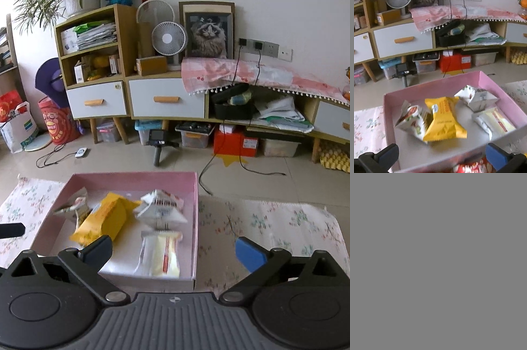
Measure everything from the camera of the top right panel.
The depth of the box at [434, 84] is 34.8 cm.
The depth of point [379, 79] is 105.1 cm.
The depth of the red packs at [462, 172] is 18.7 cm.
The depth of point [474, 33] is 99.7 cm.
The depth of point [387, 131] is 23.7 cm.
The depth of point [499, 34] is 103.4 cm.
